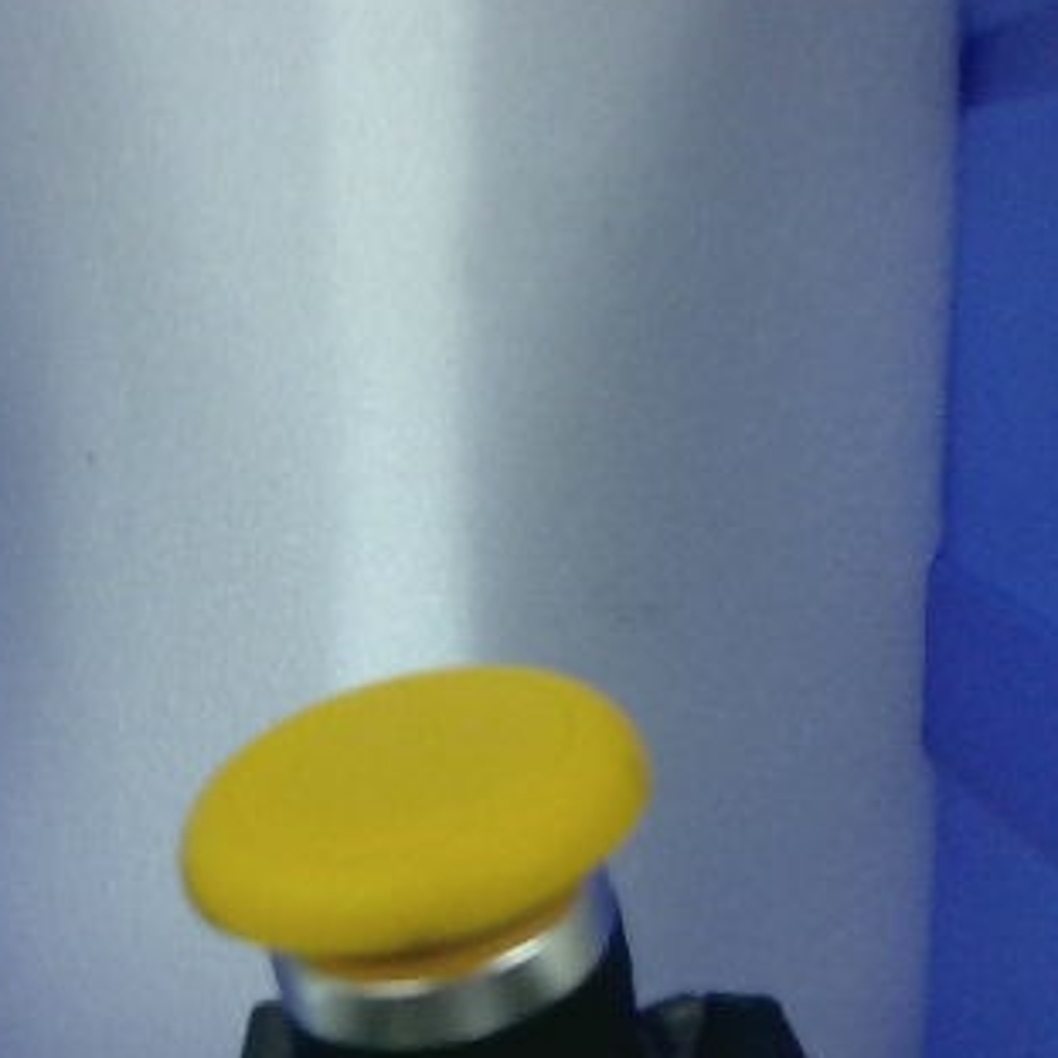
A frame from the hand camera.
Not the length, the width: how wide is the yellow-capped button at (416, 801)? In centimeters, please. Round it. Reply in plain English. 4 centimetres or so.
So how far away from us is the yellow-capped button at (416, 801) in this picture? In centimeters, please. Round it. Reply in plain English. Looks like 13 centimetres.
